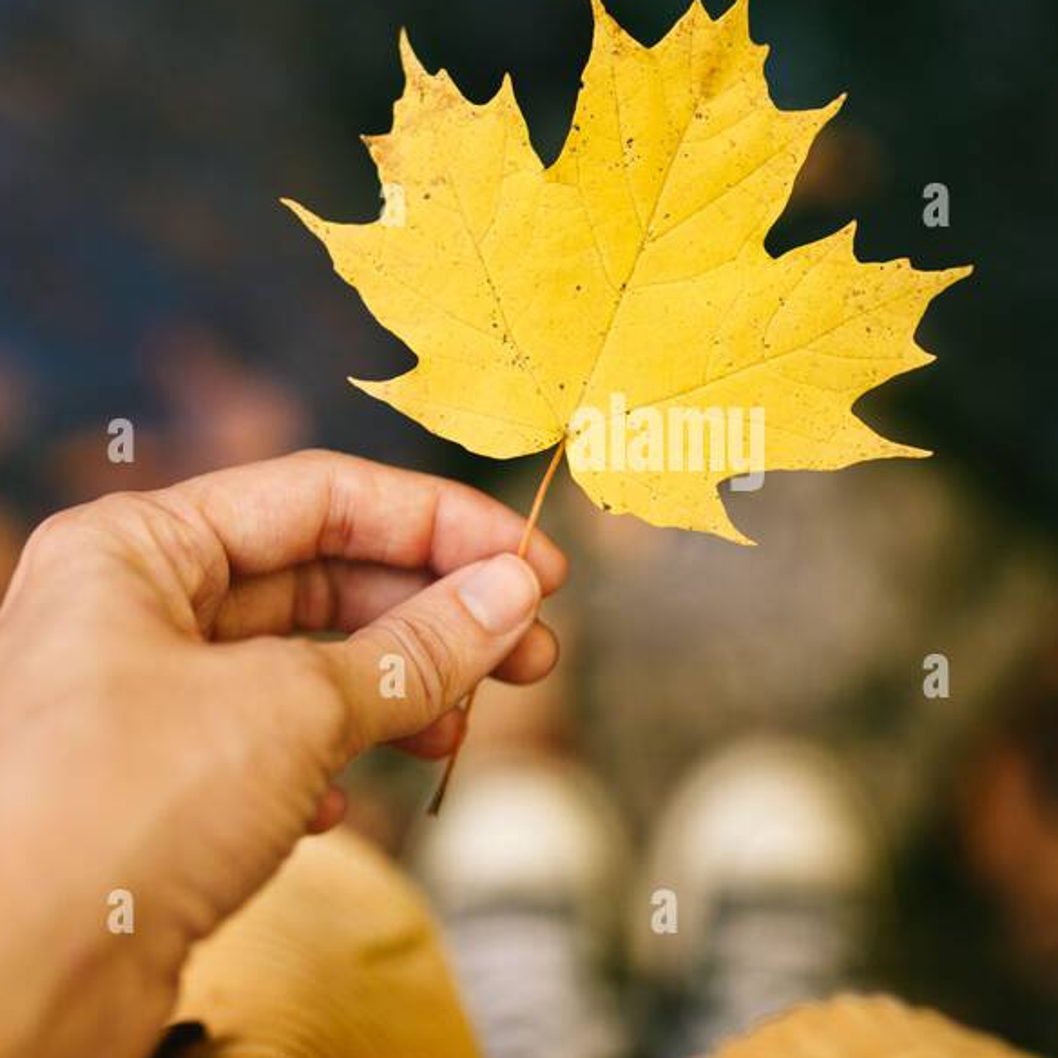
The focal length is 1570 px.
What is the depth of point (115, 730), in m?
0.243
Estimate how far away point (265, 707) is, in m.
0.254
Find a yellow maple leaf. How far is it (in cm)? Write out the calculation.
Position in the image: (627, 278)
Edges: (283, 201), (895, 375)
Span in the image = sqrt((895 - 283)**2 + (375 - 201)**2) = 636 px
True span ~ 11.5 cm
Depth = focal length * true span / span in the image = 1570 * 11.5 / 636 = 28.4 cm
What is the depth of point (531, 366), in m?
0.286
